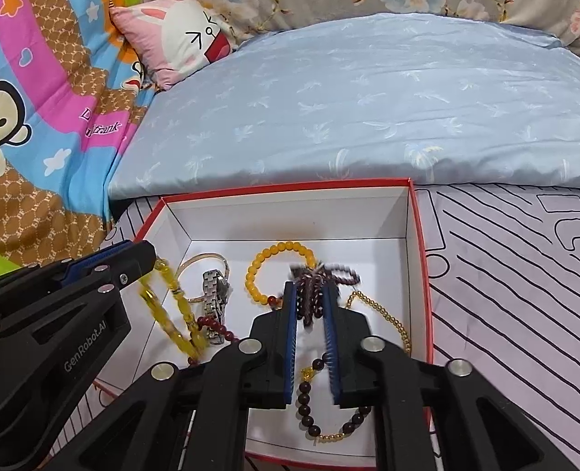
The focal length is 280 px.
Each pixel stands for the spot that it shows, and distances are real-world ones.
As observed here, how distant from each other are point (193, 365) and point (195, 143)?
0.305 metres

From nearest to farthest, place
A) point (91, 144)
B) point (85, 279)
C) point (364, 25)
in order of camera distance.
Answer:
point (85, 279) < point (91, 144) < point (364, 25)

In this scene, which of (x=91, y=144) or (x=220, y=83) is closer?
(x=91, y=144)

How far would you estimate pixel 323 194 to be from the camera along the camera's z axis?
0.218 meters

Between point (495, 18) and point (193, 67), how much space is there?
3.409 feet

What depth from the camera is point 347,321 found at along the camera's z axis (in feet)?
0.286

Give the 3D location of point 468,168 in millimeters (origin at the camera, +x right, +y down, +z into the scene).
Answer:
(175, -65, 234)

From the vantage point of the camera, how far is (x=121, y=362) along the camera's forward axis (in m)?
0.215

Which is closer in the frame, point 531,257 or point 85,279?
point 85,279

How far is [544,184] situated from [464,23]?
2.506 ft

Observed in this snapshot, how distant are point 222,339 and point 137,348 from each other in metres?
0.088

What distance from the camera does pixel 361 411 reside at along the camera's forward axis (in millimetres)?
151

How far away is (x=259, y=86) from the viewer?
0.485 metres

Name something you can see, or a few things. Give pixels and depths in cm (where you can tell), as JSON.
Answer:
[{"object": "dark purple bead strand", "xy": [305, 302]}, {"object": "striped cover", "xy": [534, 302], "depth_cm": 15.5}, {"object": "silver watch", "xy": [214, 298], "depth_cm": 22.6}, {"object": "gold chain", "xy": [380, 310]}]

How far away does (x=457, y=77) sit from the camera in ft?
1.187

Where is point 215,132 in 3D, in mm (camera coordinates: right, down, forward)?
(-111, -150, 389)

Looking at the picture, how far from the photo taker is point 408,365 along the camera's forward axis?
0.208 ft

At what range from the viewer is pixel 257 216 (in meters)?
0.251
